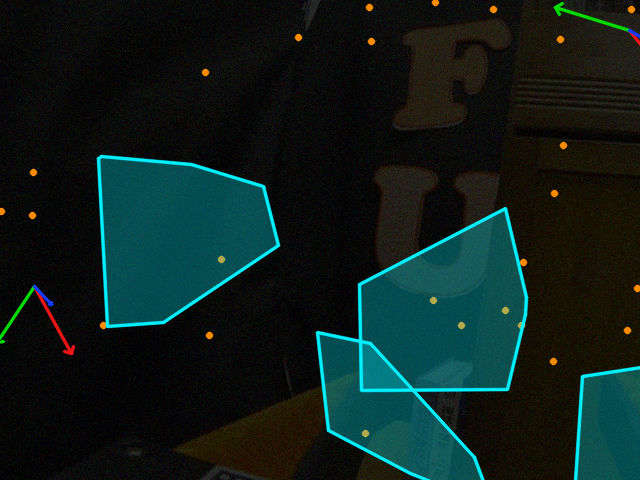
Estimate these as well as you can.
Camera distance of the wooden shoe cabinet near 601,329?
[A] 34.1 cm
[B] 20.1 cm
A
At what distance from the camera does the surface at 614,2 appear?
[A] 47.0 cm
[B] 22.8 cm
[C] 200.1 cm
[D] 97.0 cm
A
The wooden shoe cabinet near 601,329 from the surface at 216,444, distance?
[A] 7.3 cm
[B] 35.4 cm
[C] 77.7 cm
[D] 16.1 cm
B
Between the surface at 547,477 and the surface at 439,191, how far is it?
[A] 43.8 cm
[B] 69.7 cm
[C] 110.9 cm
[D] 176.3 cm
B
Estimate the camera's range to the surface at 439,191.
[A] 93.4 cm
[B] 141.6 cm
A
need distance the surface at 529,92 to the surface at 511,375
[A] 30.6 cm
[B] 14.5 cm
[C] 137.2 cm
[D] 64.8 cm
A
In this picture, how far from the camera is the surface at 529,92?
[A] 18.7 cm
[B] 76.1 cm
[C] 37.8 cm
C
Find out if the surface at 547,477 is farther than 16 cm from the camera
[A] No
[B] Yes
B
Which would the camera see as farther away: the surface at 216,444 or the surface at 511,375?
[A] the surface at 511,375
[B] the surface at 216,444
A
